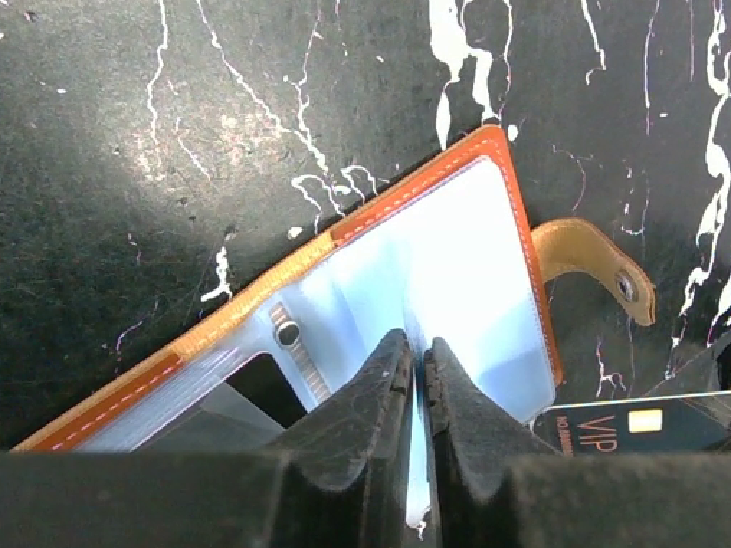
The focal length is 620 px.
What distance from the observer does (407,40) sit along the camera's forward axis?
146 millimetres

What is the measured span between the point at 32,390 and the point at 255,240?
2.04 inches

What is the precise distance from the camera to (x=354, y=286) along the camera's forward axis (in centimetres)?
15.3

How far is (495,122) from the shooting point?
17.0 centimetres

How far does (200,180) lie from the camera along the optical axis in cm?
13.0

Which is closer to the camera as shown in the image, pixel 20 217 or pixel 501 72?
pixel 20 217

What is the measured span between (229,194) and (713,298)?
0.841 ft

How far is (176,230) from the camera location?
130 mm

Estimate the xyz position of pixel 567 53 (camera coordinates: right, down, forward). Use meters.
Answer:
(0.060, -0.065, 0.178)

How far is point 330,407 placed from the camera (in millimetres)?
99

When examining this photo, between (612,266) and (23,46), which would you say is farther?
(612,266)

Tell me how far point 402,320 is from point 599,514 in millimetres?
129

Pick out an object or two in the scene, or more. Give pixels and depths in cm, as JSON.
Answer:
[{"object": "black card", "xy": [639, 423], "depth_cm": 16.3}]

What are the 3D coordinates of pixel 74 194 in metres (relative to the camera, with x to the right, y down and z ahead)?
(-0.052, -0.014, 0.117)

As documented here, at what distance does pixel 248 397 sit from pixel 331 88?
72mm

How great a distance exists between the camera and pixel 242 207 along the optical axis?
13.6 cm

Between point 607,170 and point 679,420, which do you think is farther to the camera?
point 607,170

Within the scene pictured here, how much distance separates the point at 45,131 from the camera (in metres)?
0.11
